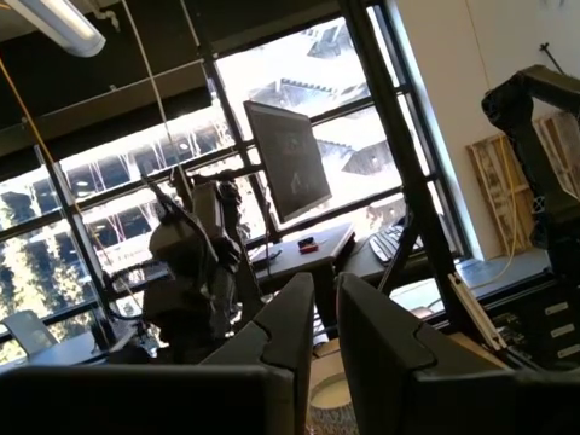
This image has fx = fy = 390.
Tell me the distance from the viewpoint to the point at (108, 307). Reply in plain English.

The point at (108, 307) lies at roughly 11.1 ft from the camera.

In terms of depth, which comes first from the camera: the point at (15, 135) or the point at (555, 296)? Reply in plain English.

Comparing how far the point at (15, 135) and the point at (555, 296) are from the camera, the nearer is the point at (555, 296).

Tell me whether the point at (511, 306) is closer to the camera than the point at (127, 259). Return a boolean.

True

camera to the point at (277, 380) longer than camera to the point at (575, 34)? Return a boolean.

False

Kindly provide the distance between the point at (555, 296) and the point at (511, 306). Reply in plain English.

Measured point to point, the point at (555, 296) and the point at (511, 306) are 0.3 ft apart.

